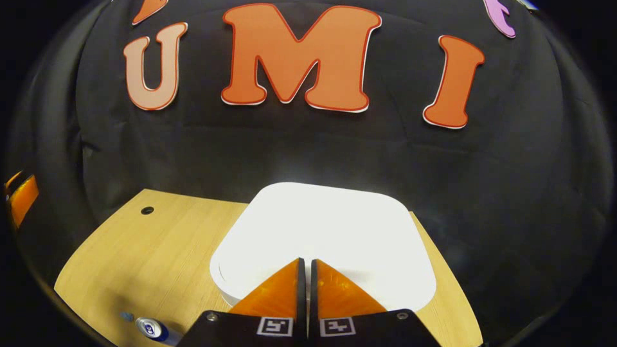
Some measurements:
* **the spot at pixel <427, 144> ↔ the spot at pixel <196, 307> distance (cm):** 64.3
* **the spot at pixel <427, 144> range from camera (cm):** 41.5
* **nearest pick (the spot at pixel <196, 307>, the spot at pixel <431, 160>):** spot at pixel <196, 307>
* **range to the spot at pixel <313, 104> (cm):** 39.5
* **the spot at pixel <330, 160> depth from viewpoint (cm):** 46.2
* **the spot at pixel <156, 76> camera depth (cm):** 37.3
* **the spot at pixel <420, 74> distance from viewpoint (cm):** 34.1
